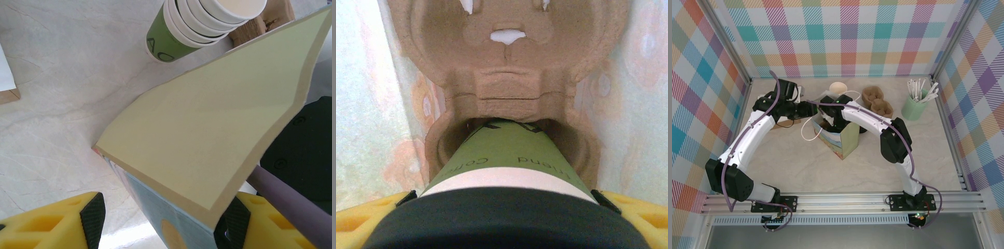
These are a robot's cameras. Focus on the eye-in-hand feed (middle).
- Determine the lateral and vertical displacement of the end effector required to align it with the green paper cup seen at [507, 150] in the gripper frame.
a) right 2 millimetres / up 23 millimetres b) right 2 millimetres / down 23 millimetres
- a
- what's the forward distance to the green paper cup seen at [507, 150] from the fingertips along the approach axis
- 7 millimetres
- How distant is the black lid seen at [502, 223] from the gripper fingertips?
a) 30 millimetres b) 14 millimetres c) 43 millimetres d) 21 millimetres
- c
